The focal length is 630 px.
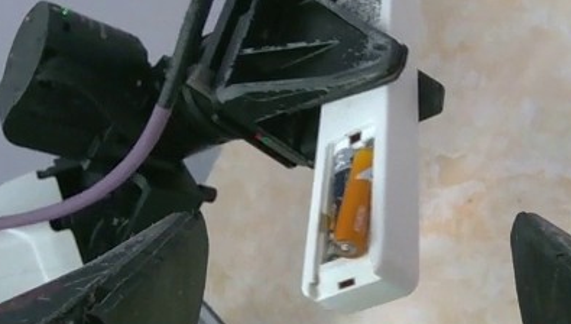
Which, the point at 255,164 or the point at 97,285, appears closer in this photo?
the point at 97,285

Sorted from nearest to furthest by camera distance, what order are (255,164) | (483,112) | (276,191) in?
1. (483,112)
2. (276,191)
3. (255,164)

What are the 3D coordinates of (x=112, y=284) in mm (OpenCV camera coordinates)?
(-27, 19, 103)

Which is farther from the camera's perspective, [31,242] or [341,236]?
[31,242]

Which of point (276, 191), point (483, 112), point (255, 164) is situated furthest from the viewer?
point (255, 164)

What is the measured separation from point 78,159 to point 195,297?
0.228 meters

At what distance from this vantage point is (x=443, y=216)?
0.494 m

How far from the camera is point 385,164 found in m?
0.206

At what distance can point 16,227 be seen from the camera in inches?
14.08

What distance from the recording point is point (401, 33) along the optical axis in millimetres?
246

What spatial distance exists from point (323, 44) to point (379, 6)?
30 mm

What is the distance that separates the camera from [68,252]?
1.197ft

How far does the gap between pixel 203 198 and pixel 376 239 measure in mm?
204

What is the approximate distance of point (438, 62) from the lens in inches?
21.37

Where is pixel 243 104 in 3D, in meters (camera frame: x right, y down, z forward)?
(-0.016, -0.024, 0.262)

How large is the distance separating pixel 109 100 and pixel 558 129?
0.307 metres

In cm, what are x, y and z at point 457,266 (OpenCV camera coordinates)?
(13.3, 8.1, 47.1)

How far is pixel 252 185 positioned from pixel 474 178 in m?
0.283

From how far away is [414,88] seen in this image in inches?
9.11

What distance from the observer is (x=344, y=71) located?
23.1 centimetres

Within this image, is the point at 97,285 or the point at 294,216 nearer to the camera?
the point at 97,285

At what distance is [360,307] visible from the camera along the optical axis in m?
0.202

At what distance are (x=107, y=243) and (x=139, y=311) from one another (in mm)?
267
